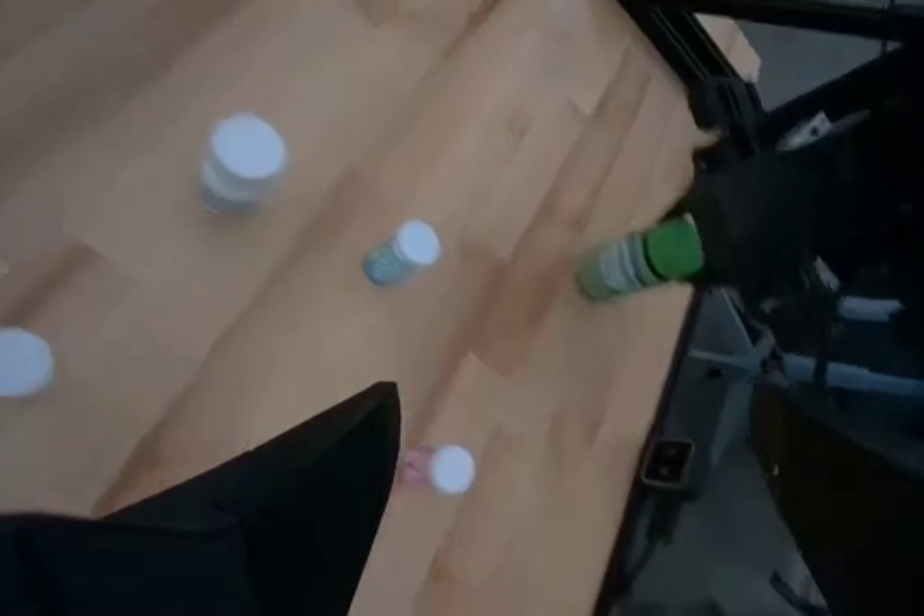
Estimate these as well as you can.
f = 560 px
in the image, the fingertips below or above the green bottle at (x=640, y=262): below
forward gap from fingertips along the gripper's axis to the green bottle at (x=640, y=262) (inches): 12
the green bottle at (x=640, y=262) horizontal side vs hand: right
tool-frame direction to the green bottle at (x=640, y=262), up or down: down
